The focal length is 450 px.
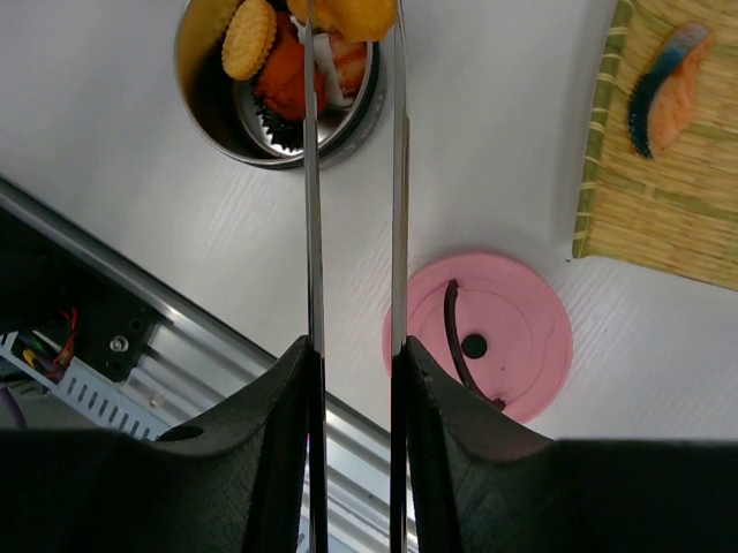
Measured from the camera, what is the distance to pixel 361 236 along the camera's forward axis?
31.8cm

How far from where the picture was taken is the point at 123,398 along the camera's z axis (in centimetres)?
37.2

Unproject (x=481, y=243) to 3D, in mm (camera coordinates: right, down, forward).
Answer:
(76, -25, 303)

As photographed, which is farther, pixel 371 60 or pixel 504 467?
pixel 371 60

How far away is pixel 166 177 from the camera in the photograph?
0.340 m

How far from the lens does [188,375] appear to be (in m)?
0.359

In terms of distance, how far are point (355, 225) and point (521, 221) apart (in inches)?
4.40

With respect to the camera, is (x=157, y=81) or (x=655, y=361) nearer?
(x=655, y=361)

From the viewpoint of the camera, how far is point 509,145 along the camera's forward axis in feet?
0.955

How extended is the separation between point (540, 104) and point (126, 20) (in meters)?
0.301

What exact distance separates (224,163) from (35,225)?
0.170 m

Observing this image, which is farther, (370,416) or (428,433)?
(370,416)

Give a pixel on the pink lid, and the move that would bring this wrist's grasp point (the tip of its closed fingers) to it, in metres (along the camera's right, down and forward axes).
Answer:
(519, 311), offset (0.100, 0.000, 0.141)

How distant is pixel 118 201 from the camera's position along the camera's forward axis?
35.0cm

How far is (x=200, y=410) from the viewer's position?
361 mm

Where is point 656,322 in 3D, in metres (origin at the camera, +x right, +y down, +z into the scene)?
(0.186, 0.027, 0.290)

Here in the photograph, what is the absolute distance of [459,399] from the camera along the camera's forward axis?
9.3 centimetres

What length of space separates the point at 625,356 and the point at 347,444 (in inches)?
8.09
